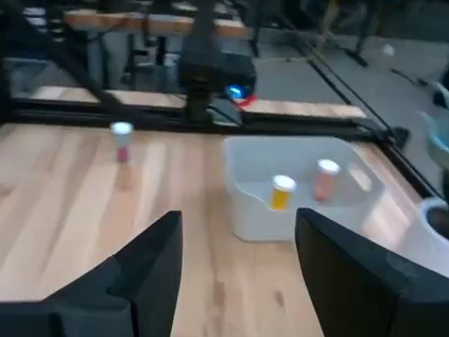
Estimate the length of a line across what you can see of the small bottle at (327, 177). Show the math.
Physical span ~ 6.1 cm
Endpoints: (325, 200), (329, 160)
Apparent span = sqrt((329 - 325)**2 + (200 - 160)**2) = 40 px
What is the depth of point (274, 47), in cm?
449.8
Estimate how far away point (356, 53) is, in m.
4.605
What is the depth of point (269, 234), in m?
0.433
